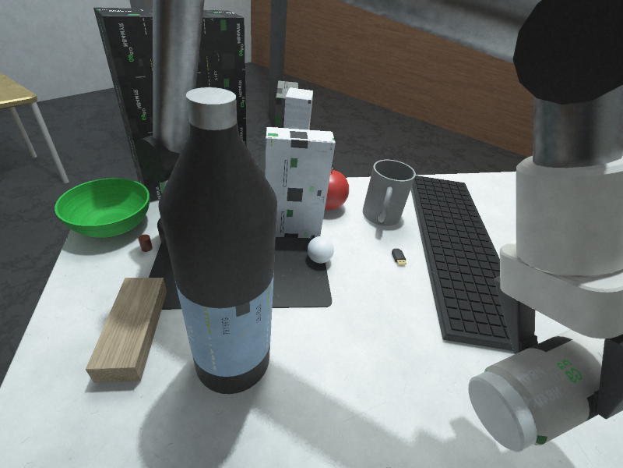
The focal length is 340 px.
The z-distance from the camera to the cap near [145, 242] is 515 mm.
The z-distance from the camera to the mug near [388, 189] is 579 mm.
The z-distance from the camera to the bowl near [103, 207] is 583 mm.
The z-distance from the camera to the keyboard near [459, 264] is 557 mm.
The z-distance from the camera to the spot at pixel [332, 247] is 526 mm.
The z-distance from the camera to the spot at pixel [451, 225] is 638 mm.
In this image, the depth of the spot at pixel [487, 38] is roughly 201 mm.
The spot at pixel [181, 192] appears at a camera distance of 224 mm.
